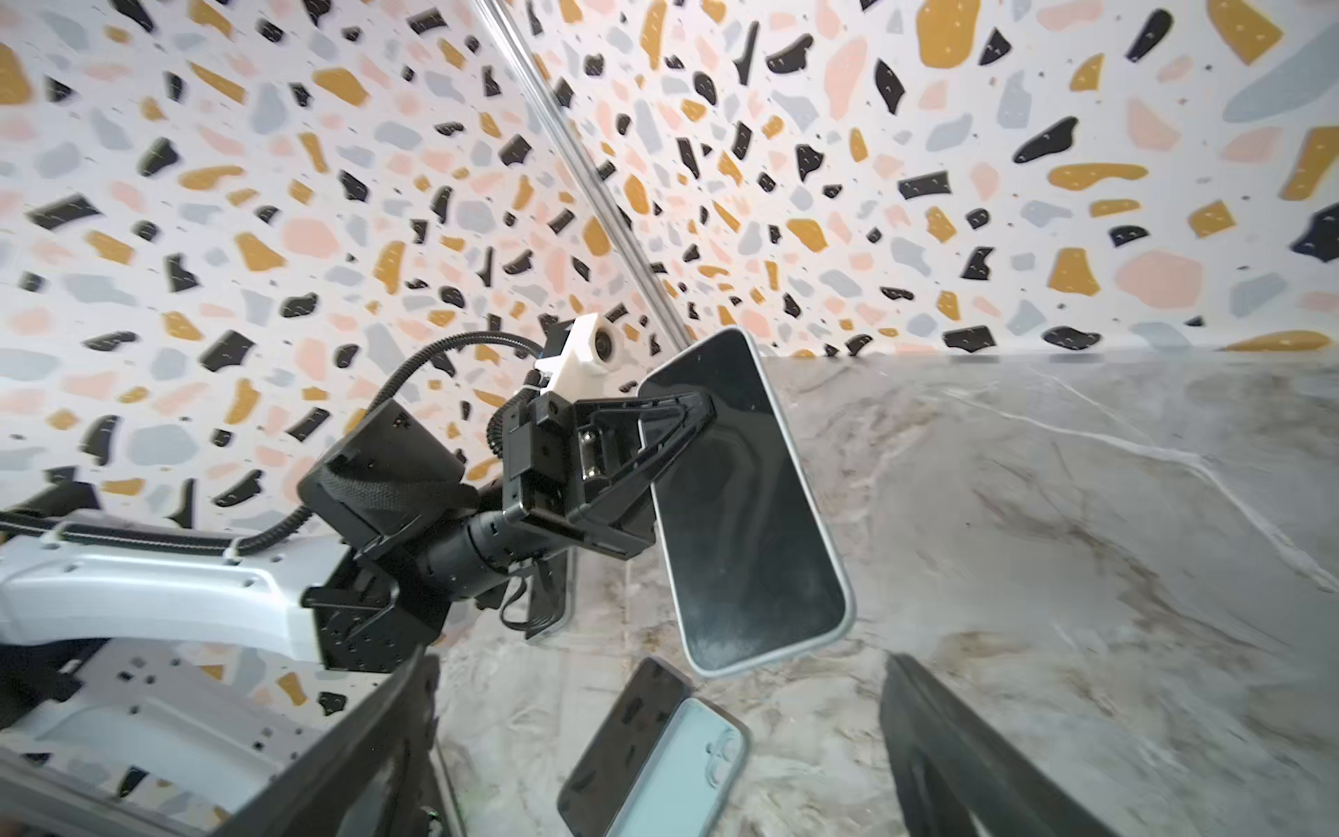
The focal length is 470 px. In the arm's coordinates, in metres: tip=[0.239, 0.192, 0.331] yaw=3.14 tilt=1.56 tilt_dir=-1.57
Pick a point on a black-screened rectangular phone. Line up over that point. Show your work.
Black-screened rectangular phone: at (602, 780)
Going straight down, the gripper lands: below the picture
Gap right in the picture ≈ -0.240 m
Gap up in the picture ≈ 0.180 m
Picture right, in the arm's axes = (cos(yaw), sin(yaw)) = (cos(3.14), sin(3.14)) = (-1.000, 0.002)
Picture up, in the arm's axes = (-sin(yaw), cos(yaw)) = (-0.002, -1.000)
Move = gap right × picture right + gap up × picture up = -0.240 × (-1.000, 0.002) + 0.180 × (-0.002, -1.000) = (0.240, -0.180) m
Goal = tip + move = (0.239, 0.192) + (0.240, -0.180) = (0.479, 0.012) m
Length of the move = √(0.240² + (-0.180)²) = 0.300 m
Lined up before the move (within 0.02 m)? 0.300 ≥ 0.02, so no
